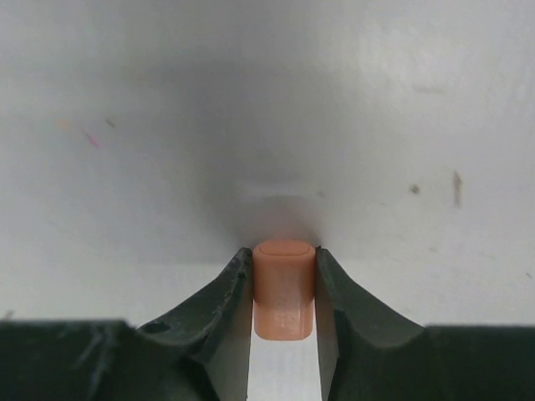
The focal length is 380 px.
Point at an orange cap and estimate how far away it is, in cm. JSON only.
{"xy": [284, 263], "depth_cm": 13.1}
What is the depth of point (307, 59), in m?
0.117
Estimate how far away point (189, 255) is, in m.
0.149
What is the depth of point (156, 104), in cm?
12.1
